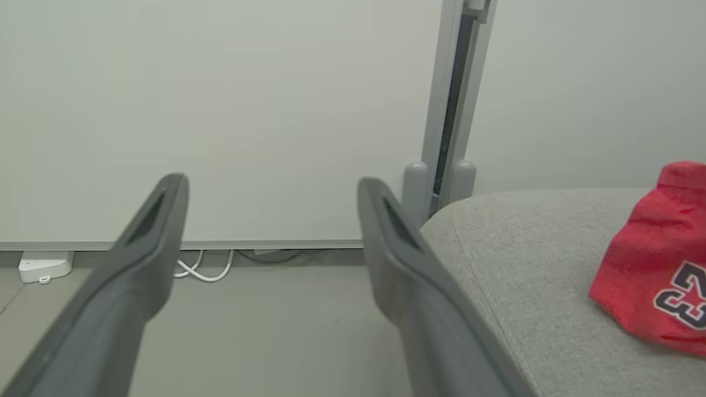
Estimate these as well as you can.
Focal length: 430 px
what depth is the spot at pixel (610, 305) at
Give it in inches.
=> around 12 inches
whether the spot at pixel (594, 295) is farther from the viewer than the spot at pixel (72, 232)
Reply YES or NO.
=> NO
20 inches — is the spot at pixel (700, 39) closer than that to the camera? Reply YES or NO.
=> NO
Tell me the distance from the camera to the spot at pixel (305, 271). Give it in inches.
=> around 34 inches
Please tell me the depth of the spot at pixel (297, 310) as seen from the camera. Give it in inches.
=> around 31 inches
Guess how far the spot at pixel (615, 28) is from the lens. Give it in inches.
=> around 27 inches
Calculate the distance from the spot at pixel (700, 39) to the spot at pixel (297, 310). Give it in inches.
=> around 30 inches
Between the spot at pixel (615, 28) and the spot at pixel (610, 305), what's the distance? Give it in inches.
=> around 21 inches
